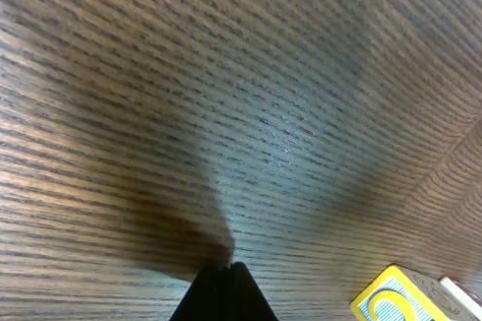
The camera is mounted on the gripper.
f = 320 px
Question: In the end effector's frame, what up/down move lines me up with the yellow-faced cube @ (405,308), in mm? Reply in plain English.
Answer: Move 40 millimeters down.

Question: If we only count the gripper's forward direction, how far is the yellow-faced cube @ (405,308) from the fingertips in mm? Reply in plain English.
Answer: Around 22 millimeters forward.

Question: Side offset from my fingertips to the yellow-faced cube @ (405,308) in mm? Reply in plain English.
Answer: Looks like 76 millimeters to the right.

